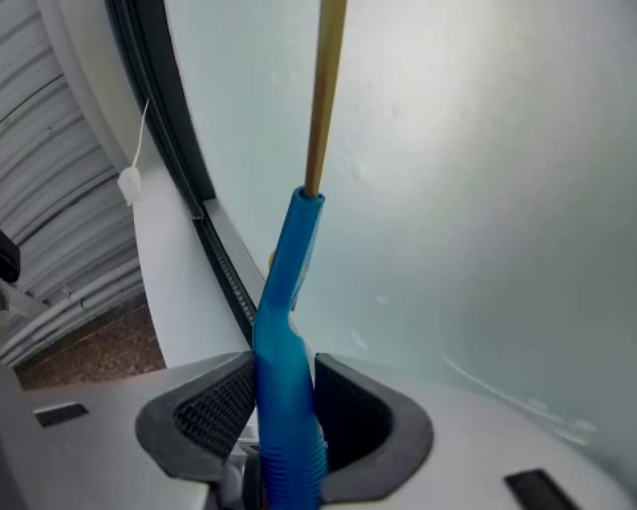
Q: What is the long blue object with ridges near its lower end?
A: It is a plastic handle with a thin brownish rod coming out of its top.
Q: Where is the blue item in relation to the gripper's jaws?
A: The blue item is between the two dark jaws of the gripper.
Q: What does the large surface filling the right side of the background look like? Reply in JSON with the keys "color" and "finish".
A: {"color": "pale grey-green", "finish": "smooth and slightly shiny"}
Q: How far is pixel 110,344 from me, looking through this camera in cm?
A: 105 cm
